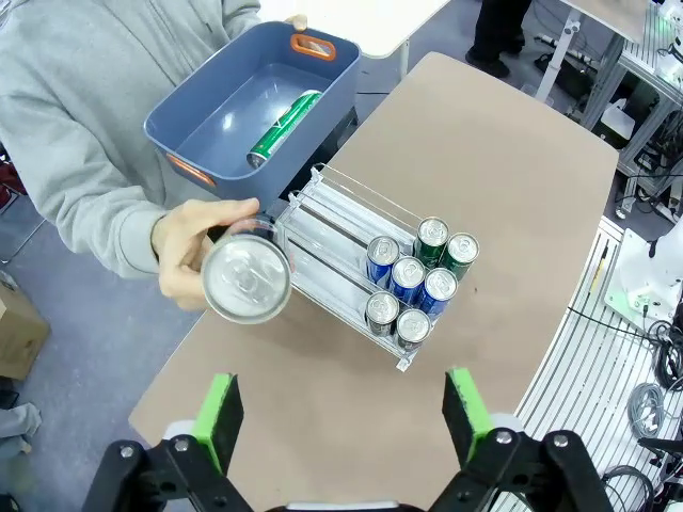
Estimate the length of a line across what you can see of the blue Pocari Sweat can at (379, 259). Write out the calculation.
Actual size ~ 4.0 cm
Opposite edges: (368, 255), (391, 264)
Size in the image = sqrt((391 - 368)**2 + (264 - 255)**2) = 25 px
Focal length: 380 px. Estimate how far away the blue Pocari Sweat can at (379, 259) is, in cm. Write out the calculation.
Distance from the camera = focal length * actual size / size in the image = 380 * 4.0 / 25 = 60.8 cm
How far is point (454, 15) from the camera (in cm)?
236.8
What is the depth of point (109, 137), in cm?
51.2
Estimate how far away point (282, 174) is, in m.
0.516
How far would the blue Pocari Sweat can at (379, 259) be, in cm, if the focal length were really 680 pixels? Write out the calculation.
Distance from the camera = focal length * actual size / size in the image = 680 * 4.0 / 25 = 108.8 cm
